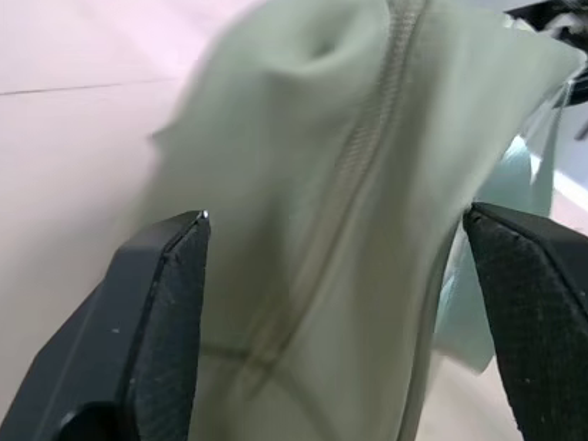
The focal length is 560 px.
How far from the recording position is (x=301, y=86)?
0.378 ft

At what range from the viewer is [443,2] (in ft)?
0.38

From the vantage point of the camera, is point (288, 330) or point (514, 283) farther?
point (288, 330)

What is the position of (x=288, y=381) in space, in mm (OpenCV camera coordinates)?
(-1, 34, 121)

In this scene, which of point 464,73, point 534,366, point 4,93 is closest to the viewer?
point 534,366

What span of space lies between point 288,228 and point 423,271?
29mm

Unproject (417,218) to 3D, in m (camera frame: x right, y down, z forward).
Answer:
(0.024, 0.000, 0.108)

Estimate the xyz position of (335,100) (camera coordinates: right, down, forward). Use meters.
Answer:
(0.009, -0.025, 0.115)

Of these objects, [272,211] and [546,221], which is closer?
[546,221]

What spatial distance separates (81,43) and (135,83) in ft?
0.17

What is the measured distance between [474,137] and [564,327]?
5.1 centimetres

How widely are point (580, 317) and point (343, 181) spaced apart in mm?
59

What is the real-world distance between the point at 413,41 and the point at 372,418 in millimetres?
78

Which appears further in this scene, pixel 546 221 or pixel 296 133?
pixel 296 133

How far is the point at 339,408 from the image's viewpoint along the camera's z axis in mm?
116

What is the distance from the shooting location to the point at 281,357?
12.1cm

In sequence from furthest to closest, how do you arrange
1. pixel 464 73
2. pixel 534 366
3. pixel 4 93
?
1. pixel 4 93
2. pixel 464 73
3. pixel 534 366

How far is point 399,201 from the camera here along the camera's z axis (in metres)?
0.11

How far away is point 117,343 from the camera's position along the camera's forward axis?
64 mm

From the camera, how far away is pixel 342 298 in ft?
0.39

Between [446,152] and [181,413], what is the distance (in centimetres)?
6.9

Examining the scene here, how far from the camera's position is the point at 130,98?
0.36m

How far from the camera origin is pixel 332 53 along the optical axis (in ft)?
0.39
